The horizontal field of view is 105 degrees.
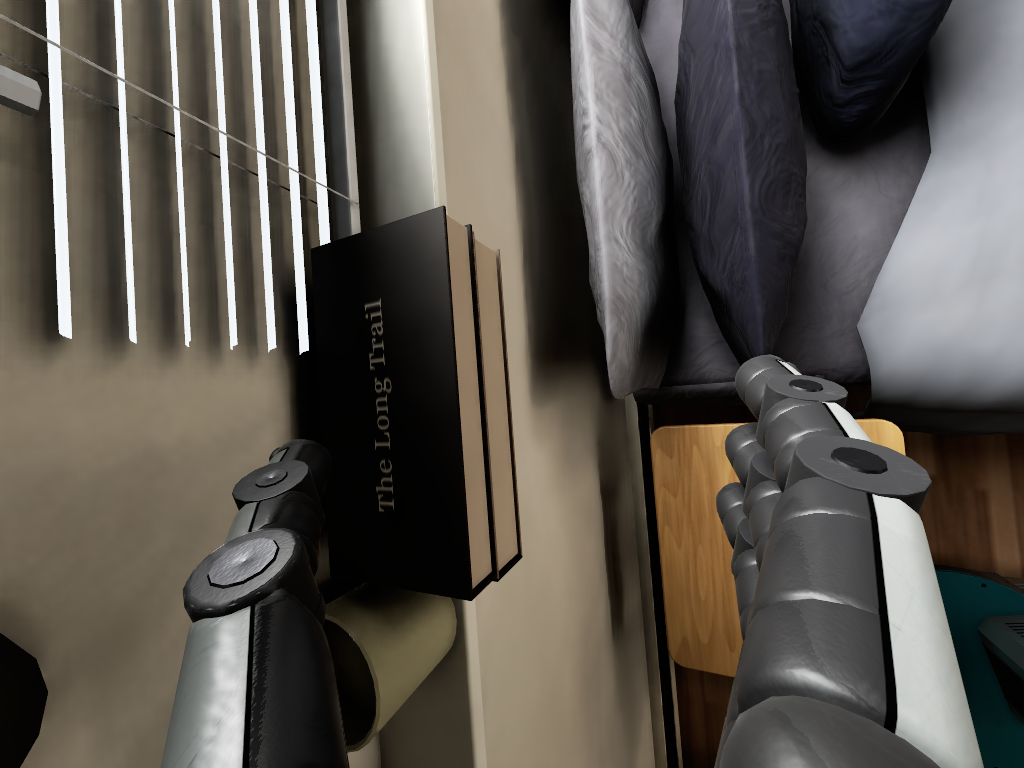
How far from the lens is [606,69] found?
492mm

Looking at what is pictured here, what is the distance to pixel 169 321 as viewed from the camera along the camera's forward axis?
0.247 meters

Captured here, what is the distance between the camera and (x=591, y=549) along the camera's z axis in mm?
748

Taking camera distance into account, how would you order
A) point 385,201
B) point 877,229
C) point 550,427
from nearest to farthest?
point 385,201, point 550,427, point 877,229

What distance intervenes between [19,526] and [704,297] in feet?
2.865

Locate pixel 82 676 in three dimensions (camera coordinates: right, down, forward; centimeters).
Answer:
(-21.9, 14.9, 20.2)

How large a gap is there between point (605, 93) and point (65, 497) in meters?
0.612

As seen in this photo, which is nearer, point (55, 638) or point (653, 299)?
point (55, 638)

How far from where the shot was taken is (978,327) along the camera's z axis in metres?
0.569

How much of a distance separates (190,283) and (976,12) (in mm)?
1052

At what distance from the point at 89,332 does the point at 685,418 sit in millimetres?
1391

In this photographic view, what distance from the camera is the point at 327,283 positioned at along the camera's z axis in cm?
28.6

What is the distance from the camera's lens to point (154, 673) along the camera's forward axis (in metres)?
0.227

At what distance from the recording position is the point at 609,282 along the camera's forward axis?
1.551 feet

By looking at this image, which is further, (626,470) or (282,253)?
(626,470)

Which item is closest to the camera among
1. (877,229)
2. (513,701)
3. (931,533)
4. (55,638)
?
(55,638)

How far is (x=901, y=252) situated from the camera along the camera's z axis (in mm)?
617

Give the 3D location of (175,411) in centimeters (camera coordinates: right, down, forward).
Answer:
(-21.0, 1.7, 24.7)

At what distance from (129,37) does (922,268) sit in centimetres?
93.0

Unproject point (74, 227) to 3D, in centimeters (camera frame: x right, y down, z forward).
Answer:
(-23.5, -8.4, 21.2)

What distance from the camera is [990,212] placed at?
1.852ft

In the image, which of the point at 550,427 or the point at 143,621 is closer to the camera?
the point at 143,621

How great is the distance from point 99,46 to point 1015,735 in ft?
5.633
